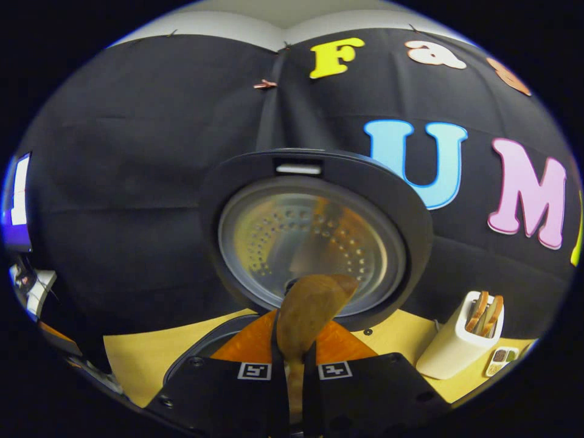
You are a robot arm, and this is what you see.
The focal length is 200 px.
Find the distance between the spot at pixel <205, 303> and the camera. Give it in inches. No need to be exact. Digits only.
40
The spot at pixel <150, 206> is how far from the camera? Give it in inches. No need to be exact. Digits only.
28
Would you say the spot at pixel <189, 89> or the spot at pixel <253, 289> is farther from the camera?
spot at pixel <189, 89>
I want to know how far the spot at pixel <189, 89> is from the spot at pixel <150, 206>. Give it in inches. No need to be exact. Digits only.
27
